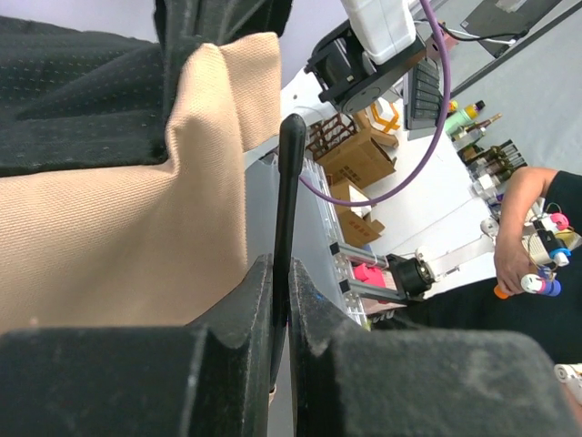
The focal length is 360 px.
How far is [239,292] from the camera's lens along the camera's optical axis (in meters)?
0.101

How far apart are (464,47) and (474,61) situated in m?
0.160

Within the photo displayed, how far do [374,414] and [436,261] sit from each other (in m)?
1.139

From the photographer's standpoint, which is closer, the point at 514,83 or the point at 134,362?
the point at 134,362

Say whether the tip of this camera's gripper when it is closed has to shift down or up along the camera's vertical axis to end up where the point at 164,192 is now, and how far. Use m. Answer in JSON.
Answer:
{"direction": "up", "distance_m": 0.027}

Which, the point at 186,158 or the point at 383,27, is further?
the point at 383,27

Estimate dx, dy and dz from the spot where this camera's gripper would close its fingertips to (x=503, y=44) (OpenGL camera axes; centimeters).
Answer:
(34.9, 29.9, -40.9)

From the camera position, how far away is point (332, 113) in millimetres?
491

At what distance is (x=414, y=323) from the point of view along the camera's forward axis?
3.644ft

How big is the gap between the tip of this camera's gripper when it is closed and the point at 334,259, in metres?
0.809

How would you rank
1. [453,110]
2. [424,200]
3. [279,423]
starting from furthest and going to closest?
[453,110] → [424,200] → [279,423]

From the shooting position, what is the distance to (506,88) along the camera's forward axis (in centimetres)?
243.1

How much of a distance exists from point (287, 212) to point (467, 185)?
2.375m

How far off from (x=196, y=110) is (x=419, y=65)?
752 millimetres

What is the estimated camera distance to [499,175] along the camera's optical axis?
2.200 meters

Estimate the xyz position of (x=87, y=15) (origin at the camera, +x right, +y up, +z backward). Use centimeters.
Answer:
(-33.9, 35.7, -60.9)

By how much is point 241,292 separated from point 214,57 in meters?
0.076

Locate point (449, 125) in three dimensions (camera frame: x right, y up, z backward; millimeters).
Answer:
(1149, 668, -2453)

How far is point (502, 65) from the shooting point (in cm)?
250.5

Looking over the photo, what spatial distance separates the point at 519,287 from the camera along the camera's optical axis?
87.7 cm

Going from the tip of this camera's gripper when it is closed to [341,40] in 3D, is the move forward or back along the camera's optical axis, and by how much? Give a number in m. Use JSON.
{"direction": "forward", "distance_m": 0.304}

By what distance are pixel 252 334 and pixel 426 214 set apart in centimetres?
239.8

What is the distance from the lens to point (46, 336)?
3.4 cm

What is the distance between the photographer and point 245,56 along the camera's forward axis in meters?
0.118

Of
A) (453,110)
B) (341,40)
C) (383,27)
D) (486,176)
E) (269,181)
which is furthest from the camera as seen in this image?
(453,110)

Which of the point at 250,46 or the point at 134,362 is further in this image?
the point at 250,46

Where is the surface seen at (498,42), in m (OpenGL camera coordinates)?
(0.340, 0.283, -0.557)
